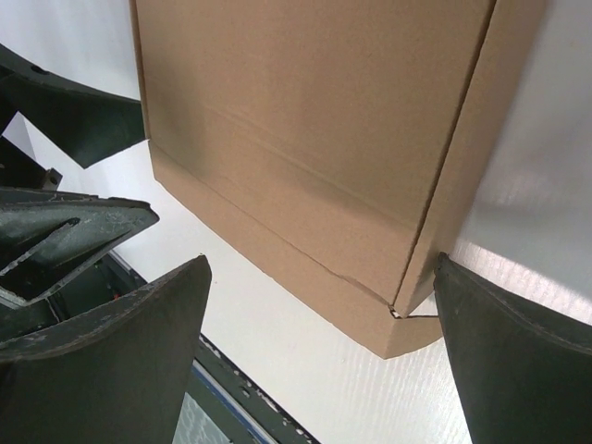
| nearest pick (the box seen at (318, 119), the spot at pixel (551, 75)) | spot at pixel (551, 75) |
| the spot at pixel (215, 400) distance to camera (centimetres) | 41.9 |
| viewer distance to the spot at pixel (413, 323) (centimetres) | 15.4 |
